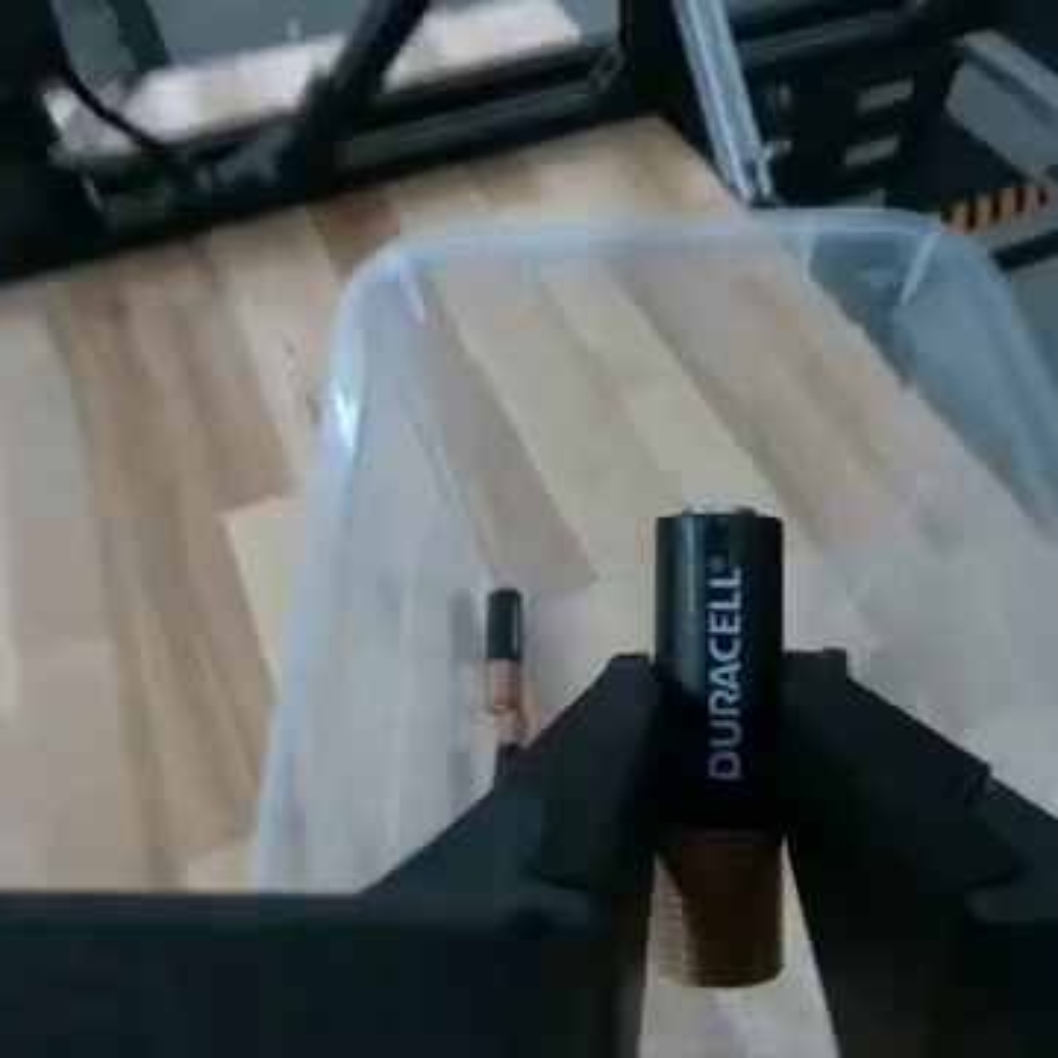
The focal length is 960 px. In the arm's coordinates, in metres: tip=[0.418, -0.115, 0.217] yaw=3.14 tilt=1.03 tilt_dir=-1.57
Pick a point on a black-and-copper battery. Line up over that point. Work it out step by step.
Black-and-copper battery: pixel (721, 630)
Going straight down, the gripper lands at: (729, 702)
Error right in the image ≈ -0.002 m
Error up in the image ≈ -0.003 m
Image right, in the arm's axes = (cos(yaw), sin(yaw)) = (cos(3.14), sin(3.14)) = (-1.000, 0.002)
Image up, in the arm's axes = (-sin(yaw), cos(yaw)) = (-0.002, -1.000)
Move = error right * image right + error up * image up = -0.002 * (-1.000, 0.002) + (-0.003) * (-0.002, -1.000) = (0.002, 0.003) m
Goal = tip + move = (0.418, -0.115) + (0.002, 0.003) = (0.420, -0.112) m
Distance to move = sqrt(0.002^2 + 0.003^2) = 0.004 m
Lined up before the move (within 0.02 m)? 0.004 < 0.02, so yes
